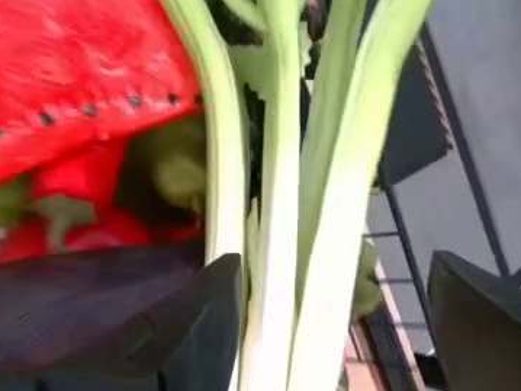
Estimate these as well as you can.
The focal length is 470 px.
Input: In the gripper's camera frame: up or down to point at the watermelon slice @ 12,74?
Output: up
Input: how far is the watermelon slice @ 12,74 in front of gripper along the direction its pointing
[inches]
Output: 3.2
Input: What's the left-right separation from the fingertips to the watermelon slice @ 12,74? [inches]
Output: left 4.4
